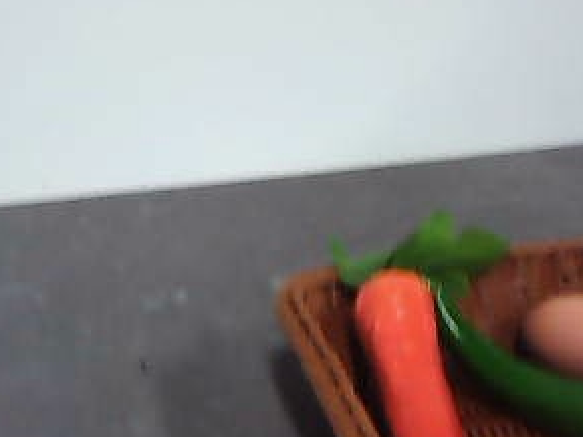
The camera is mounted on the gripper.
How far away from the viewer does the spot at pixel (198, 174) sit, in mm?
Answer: 768
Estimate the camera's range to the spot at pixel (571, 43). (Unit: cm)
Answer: 80.7
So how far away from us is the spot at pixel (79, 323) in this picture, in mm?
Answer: 547
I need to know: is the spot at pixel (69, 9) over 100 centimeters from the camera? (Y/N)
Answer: N
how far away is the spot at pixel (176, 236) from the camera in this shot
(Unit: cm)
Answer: 66.6
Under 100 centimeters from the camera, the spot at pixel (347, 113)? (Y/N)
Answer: Y
